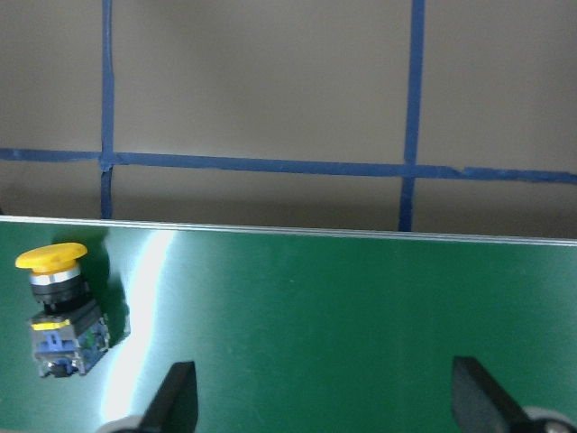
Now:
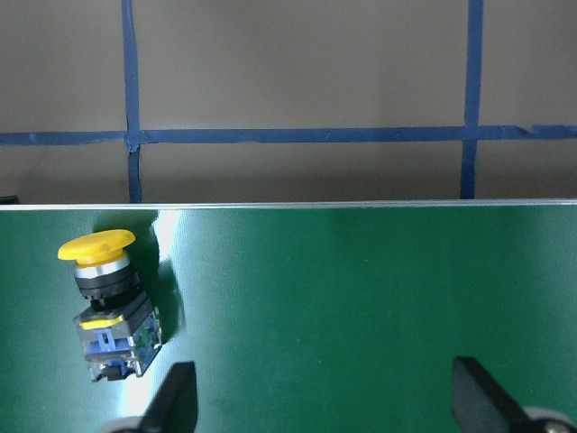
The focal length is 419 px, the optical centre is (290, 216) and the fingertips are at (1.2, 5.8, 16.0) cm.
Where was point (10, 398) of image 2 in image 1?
out of view
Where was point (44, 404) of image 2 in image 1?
out of view
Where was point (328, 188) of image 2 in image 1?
[278, 213]
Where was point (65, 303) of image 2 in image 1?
[19, 306]
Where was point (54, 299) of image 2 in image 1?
[9, 302]
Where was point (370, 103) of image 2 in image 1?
[320, 140]
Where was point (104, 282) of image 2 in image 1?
[55, 289]
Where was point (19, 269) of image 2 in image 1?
out of view
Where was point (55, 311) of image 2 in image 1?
[9, 313]
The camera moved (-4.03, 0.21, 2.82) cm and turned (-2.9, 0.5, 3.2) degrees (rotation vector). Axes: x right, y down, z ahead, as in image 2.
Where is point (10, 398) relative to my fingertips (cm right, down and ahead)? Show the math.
In image 1: out of view, so can't triangulate
Depth ≈ 26.5 cm
Right of the camera ≈ -17.9 cm
Down from the camera ≈ 11.6 cm
From the fingertips = (right, down, depth) - fingertips = (-17.9, 11.6, 26.5) - (1.2, 5.8, 16.0) = (-19.1, 5.8, 10.5) cm
Would closing now pinch that exact spot? no
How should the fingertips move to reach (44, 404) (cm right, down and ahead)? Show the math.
In image 1: out of view, so can't triangulate
Depth ≈ 26.4 cm
Right of the camera = (x - centre x) * depth / focal length = (44 - 290) * 26.4 / 419 = -15.5 cm
Down from the camera = (y - centre y) * depth / focal length = (404 - 216) * 26.4 / 419 = 11.8 cm
From the fingertips = (right, down, depth) - fingertips = (-15.5, 11.8, 26.4) - (1.2, 5.8, 16.0) = (-16.7, 6.0, 10.4) cm
Would closing now pinch that exact spot? no
